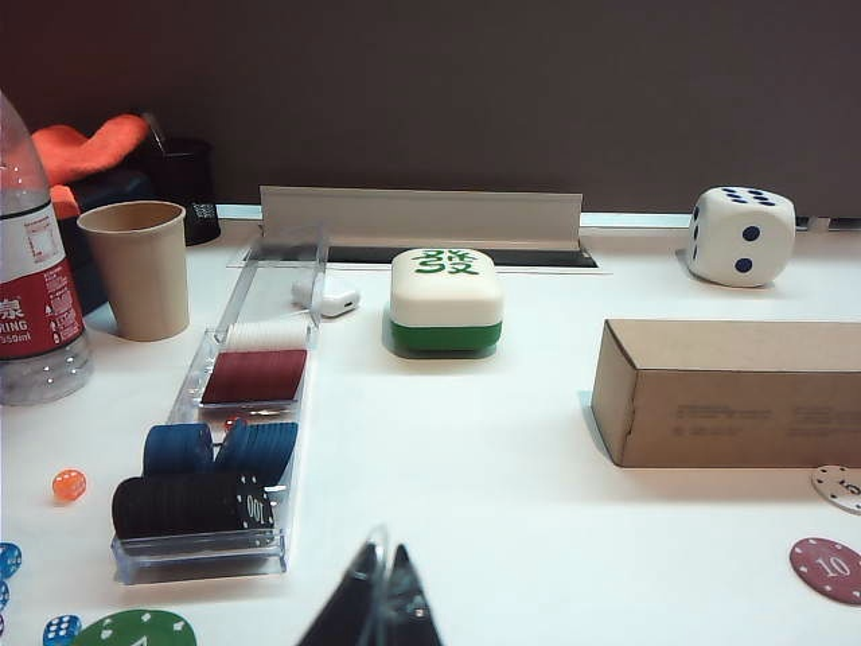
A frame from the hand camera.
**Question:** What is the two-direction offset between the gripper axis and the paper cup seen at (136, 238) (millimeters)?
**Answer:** It's 211 mm left and 79 mm down in the gripper's frame.

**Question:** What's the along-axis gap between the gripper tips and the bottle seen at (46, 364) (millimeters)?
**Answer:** Roughly 267 mm ahead of the tips.

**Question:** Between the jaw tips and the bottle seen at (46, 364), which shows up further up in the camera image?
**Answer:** In the camera image, the bottle seen at (46, 364) appears further up.

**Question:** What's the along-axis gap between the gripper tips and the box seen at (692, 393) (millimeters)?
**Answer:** Roughly 217 mm ahead of the tips.

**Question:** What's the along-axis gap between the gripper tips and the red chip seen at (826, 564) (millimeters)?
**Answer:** Roughly 144 mm ahead of the tips.

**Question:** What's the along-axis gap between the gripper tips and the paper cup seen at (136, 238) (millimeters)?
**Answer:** Roughly 344 mm ahead of the tips.

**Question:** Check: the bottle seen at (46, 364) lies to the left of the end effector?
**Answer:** yes

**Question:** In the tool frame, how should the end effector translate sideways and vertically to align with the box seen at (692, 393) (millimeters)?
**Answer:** To center the box seen at (692, 393) on the tool axis, the gripper moves 147 mm right and 120 mm down.

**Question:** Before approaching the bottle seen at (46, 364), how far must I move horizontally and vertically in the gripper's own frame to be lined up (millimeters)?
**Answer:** The in-plane displacement from the gripper axis to the bottle seen at (46, 364) amounts to 249 mm left and 135 mm down.

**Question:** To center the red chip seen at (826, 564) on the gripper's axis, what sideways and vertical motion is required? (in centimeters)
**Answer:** The sideways and vertical offset from the gripper's axis to the red chip seen at (826, 564) is 20 cm right and 17 cm down.

